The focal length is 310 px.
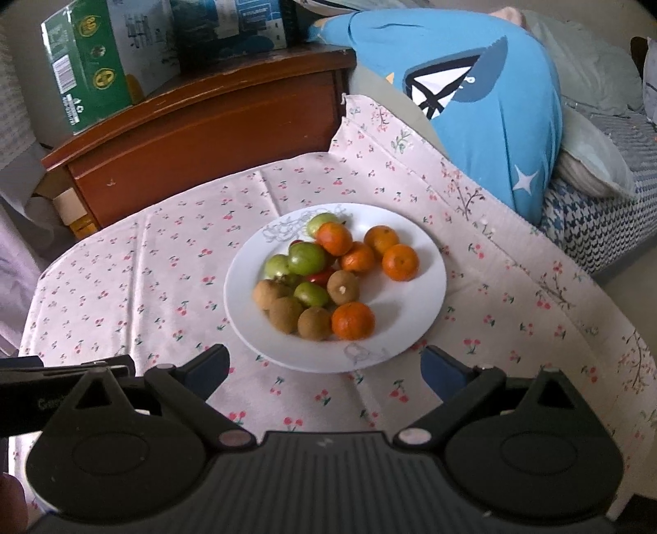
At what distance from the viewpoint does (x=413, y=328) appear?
0.234 metres

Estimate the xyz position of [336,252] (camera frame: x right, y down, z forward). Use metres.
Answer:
(0.010, -0.020, 0.263)

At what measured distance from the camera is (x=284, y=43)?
0.467m

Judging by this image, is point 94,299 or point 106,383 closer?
point 106,383

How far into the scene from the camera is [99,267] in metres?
0.357

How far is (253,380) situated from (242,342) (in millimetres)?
40

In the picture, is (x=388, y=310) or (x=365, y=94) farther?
(x=365, y=94)

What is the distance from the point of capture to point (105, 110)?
11.63 inches

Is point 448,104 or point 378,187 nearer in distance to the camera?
point 448,104

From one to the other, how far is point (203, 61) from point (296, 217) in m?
0.476

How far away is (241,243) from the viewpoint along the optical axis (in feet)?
1.151

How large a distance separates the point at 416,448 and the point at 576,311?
240mm

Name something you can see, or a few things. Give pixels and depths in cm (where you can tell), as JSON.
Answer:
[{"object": "green carton", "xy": [87, 66]}, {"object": "small red tomato", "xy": [322, 277], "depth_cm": 27.4}, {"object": "blue cushion", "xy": [485, 107], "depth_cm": 19.0}]

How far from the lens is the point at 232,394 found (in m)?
0.227

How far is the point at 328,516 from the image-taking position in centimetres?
3.7

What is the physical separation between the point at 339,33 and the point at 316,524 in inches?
20.91

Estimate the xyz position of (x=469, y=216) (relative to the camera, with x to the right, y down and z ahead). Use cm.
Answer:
(13.6, -5.5, 26.0)

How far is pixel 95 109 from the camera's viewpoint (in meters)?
0.287
